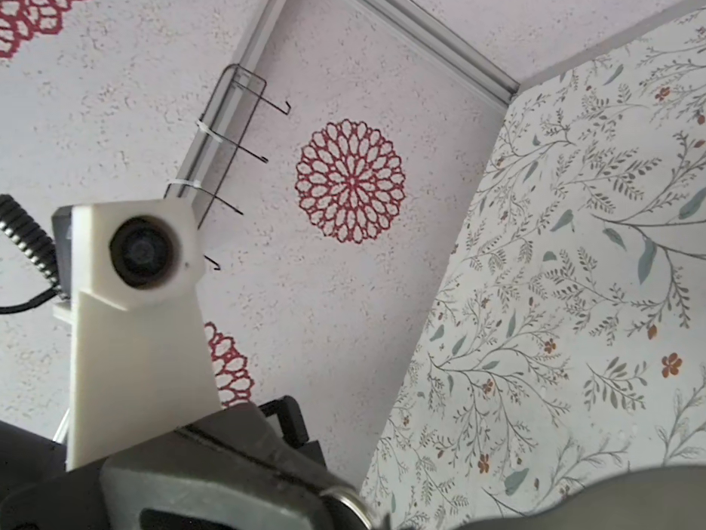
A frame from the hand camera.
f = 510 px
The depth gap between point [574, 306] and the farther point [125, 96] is 20.7 centimetres.
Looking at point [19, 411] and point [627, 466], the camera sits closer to point [627, 466].
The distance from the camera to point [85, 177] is 65.3 centimetres.
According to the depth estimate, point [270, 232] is 71.7 centimetres from the camera.
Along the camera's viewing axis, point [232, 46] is 69.7 centimetres out.
